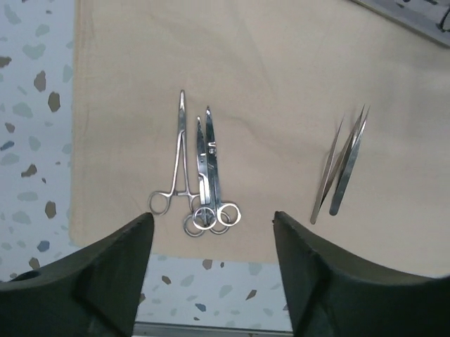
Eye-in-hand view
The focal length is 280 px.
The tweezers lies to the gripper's right.
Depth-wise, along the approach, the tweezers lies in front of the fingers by 13.5 cm.
